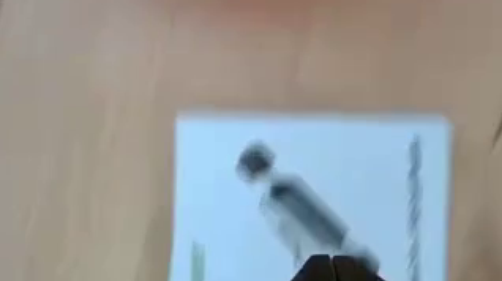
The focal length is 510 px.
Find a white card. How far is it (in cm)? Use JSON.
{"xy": [302, 185], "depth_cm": 21.2}
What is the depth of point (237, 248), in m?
0.21
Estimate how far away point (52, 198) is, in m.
0.22
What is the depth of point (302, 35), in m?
0.23
